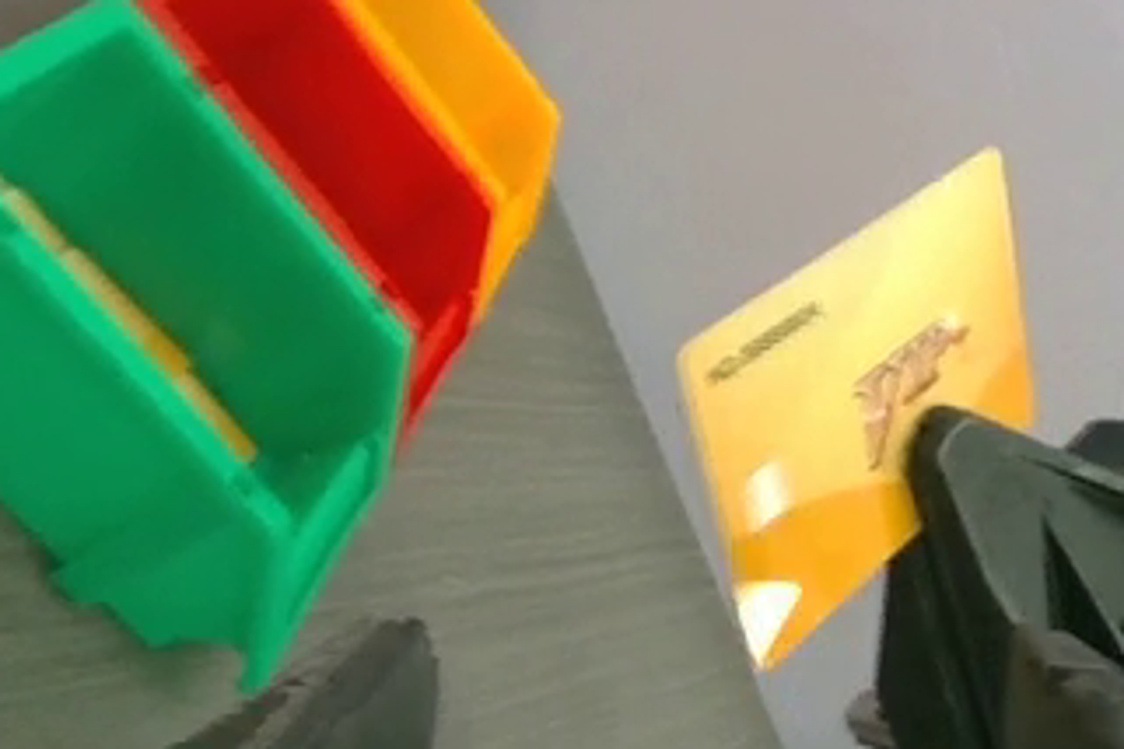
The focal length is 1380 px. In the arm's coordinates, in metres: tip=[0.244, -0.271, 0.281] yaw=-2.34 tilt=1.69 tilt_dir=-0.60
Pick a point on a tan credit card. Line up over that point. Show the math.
Tan credit card: at (810, 383)
Spot straight below the gripper: left of the image
Gap right in the image ≈ 0.014 m
Gap up in the image ≈ 0.065 m
Image right, in the arm's axes = (cos(yaw), sin(yaw)) = (cos(-2.34), sin(-2.34)) = (-0.696, -0.718)
Image up, in the arm's axes = (-sin(yaw), cos(yaw)) = (0.718, -0.696)
Move = gap right · image right + gap up · image up = 0.014 · (-0.696, -0.718) + 0.065 · (0.718, -0.696) = (0.037, -0.055) m
Target = tip + move = (0.244, -0.271) + (0.037, -0.055) = (0.281, -0.326) m
Length of the move = √(0.037² + (-0.055)²) = 0.066 m
Lined up before the move (within 0.02 m)? 0.066 ≥ 0.02, so no
